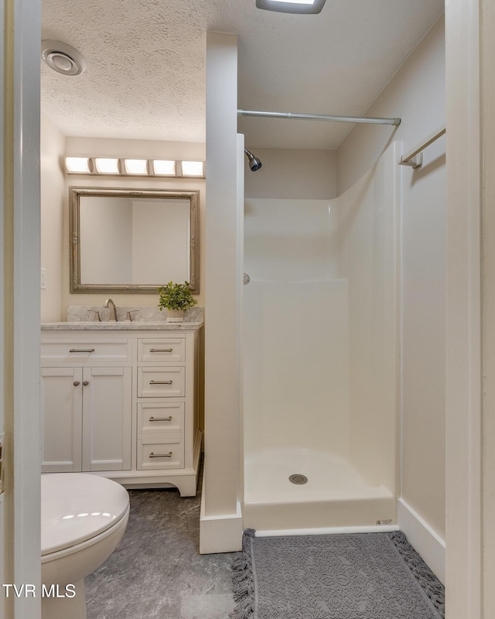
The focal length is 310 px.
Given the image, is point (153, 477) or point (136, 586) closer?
point (136, 586)

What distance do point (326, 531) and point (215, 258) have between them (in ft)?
4.46

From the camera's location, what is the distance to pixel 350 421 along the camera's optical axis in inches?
81.1

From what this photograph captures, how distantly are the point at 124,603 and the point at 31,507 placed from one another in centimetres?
109

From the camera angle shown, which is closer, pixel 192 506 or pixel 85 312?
pixel 192 506

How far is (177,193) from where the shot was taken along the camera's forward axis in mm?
2299

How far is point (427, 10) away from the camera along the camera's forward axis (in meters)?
1.24

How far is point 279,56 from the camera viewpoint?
1493 millimetres

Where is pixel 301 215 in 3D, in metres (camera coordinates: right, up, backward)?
(0.41, 0.72, -2.38)

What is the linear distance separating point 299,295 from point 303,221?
0.59 m

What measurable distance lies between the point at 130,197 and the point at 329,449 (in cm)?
228

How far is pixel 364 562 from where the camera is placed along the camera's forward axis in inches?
50.2

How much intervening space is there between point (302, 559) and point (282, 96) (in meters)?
2.34

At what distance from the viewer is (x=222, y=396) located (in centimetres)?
137

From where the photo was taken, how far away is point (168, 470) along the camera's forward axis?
1.78 metres

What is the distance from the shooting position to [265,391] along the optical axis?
2.19 metres

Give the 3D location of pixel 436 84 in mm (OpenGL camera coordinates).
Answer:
(768, 912, -1259)

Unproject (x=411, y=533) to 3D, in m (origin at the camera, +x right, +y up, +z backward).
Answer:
(0.73, -0.99, -1.38)

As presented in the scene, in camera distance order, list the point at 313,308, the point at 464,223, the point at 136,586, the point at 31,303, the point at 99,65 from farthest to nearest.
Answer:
the point at 313,308 → the point at 99,65 → the point at 136,586 → the point at 464,223 → the point at 31,303

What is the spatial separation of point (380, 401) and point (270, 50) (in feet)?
6.01

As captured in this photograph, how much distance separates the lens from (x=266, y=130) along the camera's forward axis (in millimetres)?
2127

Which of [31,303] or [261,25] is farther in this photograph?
[261,25]

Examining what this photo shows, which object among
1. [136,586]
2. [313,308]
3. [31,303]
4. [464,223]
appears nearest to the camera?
[31,303]
